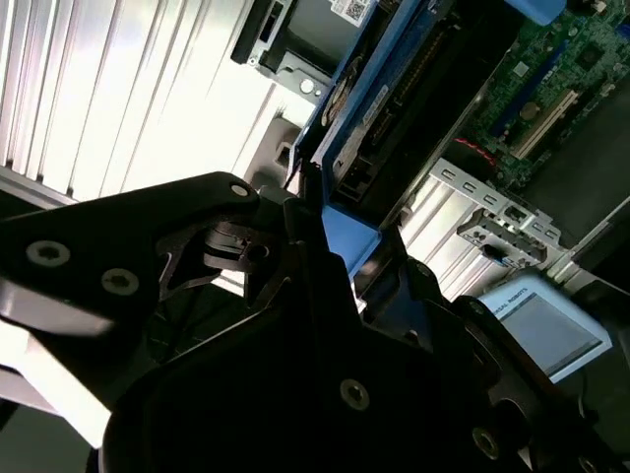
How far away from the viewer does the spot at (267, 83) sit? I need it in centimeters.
Somewhere near 43.8 cm.

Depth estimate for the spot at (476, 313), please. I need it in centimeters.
The spot at (476, 313) sits about 11.7 cm away.

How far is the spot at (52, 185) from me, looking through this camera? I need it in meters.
Close to 0.507 m.

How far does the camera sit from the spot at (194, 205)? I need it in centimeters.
Approximately 9.3 cm.

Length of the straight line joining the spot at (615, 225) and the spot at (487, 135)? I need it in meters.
The distance is about 0.167 m.

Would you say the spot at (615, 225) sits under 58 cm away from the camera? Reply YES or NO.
YES

